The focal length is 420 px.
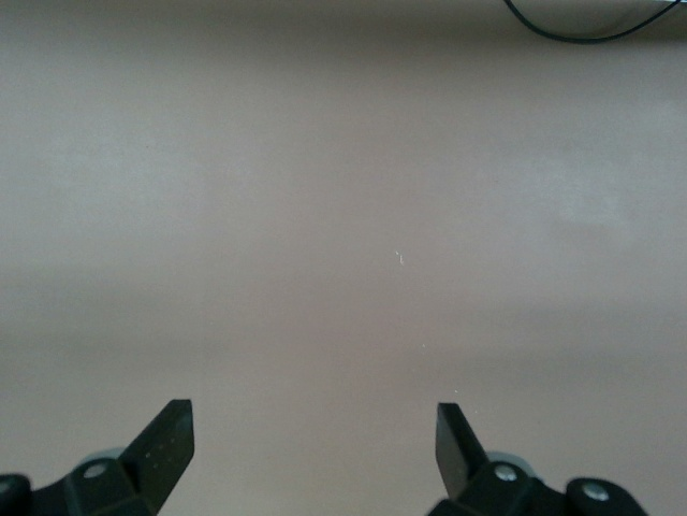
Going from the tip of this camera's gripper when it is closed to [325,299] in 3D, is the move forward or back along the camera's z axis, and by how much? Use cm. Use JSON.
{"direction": "forward", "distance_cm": 39.7}

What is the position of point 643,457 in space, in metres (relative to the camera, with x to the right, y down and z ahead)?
(0.422, 0.280, 0.584)

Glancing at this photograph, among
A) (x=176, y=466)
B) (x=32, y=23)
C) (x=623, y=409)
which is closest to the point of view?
(x=176, y=466)

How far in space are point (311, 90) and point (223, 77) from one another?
115 mm

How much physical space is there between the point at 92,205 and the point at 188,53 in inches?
9.31

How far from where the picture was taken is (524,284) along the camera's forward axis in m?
0.562

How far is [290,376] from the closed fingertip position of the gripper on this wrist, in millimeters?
423

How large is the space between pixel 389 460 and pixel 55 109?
2.137ft

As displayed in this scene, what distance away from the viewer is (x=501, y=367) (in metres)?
0.572

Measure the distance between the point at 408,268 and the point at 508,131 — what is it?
8.77 inches

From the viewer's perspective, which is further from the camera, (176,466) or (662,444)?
(662,444)

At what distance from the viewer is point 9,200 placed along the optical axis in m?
0.545

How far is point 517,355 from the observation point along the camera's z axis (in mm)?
571

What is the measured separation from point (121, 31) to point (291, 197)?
303 mm

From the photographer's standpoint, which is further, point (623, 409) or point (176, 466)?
point (623, 409)

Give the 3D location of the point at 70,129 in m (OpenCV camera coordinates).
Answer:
(-0.361, -0.170, 0.539)

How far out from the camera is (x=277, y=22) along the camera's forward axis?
0.531 m

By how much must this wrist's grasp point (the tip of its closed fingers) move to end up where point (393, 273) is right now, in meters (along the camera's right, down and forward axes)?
(0.074, -0.041, 0.395)

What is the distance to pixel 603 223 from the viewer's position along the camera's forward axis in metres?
0.557

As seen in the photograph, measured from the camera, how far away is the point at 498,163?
1.800 ft

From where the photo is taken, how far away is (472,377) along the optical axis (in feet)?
1.877

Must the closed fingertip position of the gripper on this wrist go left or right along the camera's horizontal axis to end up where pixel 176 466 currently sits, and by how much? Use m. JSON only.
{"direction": "left", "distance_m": 0.045}

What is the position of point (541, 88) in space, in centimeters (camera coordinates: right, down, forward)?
(25.7, -22.5, 54.1)

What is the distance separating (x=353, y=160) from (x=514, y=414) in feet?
1.359

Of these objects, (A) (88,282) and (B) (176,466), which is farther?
(A) (88,282)

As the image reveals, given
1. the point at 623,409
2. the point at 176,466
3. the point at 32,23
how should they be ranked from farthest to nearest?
the point at 623,409 → the point at 32,23 → the point at 176,466

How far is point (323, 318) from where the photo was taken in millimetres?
563
